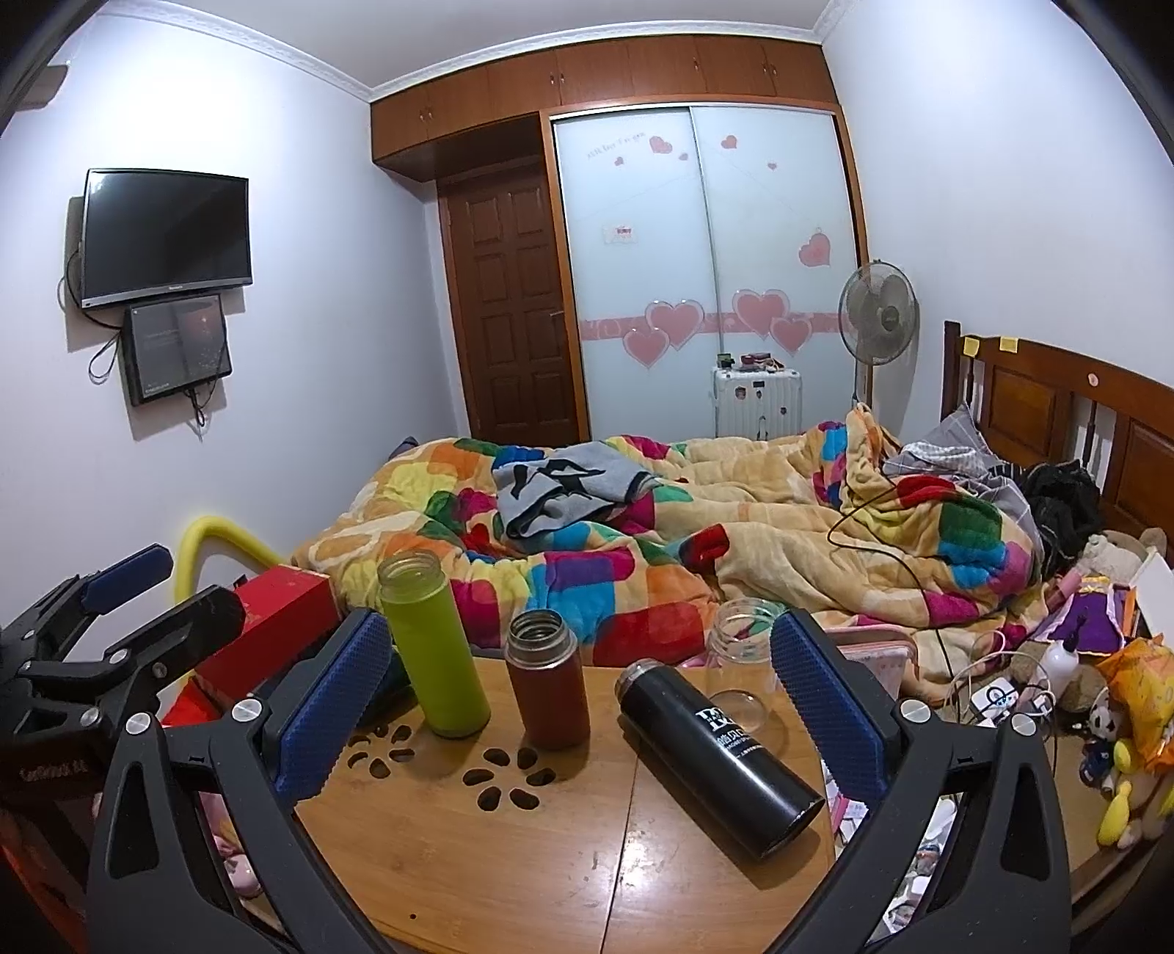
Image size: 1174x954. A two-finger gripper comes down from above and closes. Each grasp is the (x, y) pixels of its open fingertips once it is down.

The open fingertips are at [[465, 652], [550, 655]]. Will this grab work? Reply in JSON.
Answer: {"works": false, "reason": "finger_hits_object"}

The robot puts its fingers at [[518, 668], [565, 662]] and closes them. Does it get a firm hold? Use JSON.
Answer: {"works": false, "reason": "too_narrow"}

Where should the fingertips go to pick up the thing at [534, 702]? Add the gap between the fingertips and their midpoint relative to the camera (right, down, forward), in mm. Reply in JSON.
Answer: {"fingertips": [[493, 666], [591, 649]], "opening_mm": 81, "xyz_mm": [-27, 138, 348]}

